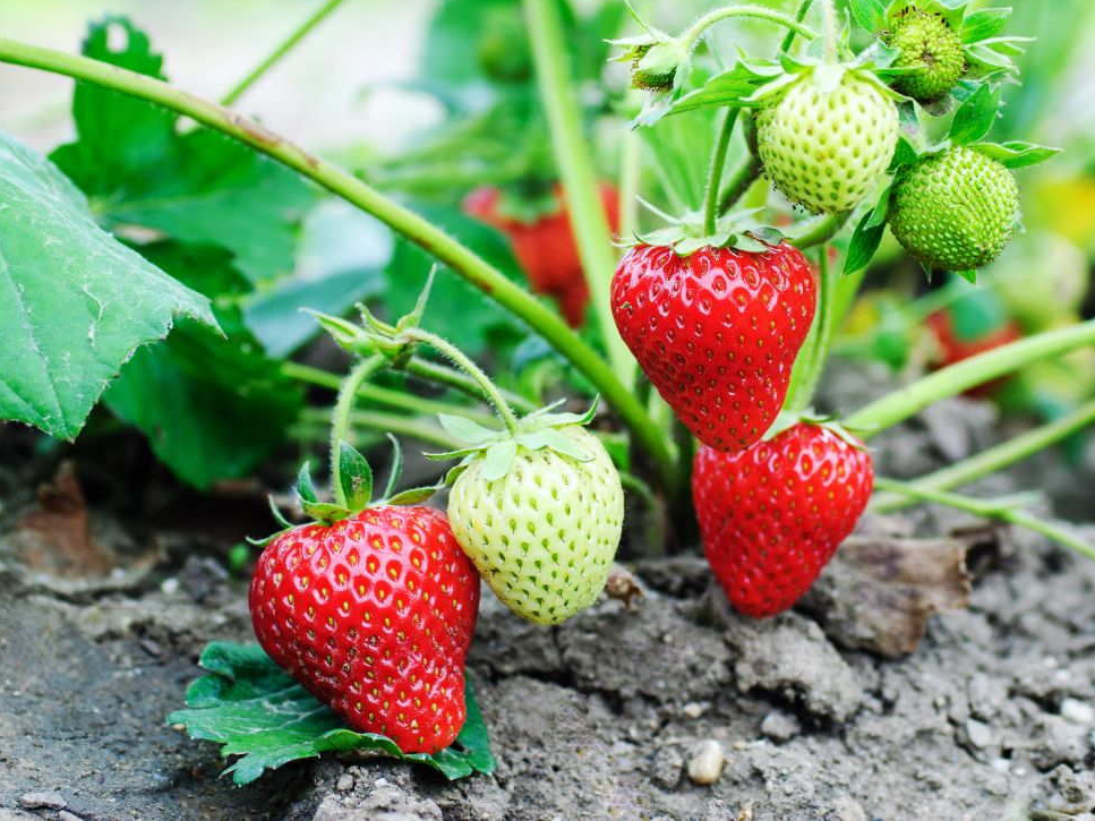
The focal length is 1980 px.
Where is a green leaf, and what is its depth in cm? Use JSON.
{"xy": [297, 720], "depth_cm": 31.2}
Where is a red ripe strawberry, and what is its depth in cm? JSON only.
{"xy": [374, 619], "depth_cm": 29.7}
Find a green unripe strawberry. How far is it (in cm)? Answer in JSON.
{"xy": [542, 527], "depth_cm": 29.8}
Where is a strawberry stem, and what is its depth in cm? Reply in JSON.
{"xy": [1041, 529], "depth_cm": 36.7}
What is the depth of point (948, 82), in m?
0.296
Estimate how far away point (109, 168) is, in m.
0.373
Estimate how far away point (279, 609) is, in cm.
29.9
